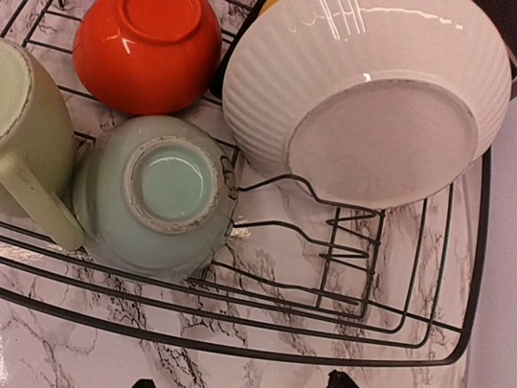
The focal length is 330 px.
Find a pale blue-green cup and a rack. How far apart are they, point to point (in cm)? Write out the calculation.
Pale blue-green cup: pixel (156, 194), depth ≈ 17.1 cm
Rack: pixel (303, 302), depth ≈ 28.5 cm
Difference in the image plane ≈ 13.2 cm
Depth difference = 28.5 - 17.1 = 11.4 cm
Straight-line distance = √(difference in the image plane² + depth difference²) = √(13.2² + 11.4²) = 17.4 cm
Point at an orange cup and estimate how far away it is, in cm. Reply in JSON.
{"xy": [147, 55], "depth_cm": 18.1}
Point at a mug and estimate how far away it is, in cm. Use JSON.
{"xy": [5, 134], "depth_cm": 10.2}
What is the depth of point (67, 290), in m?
0.220
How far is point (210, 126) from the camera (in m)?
0.261
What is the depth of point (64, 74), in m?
0.222
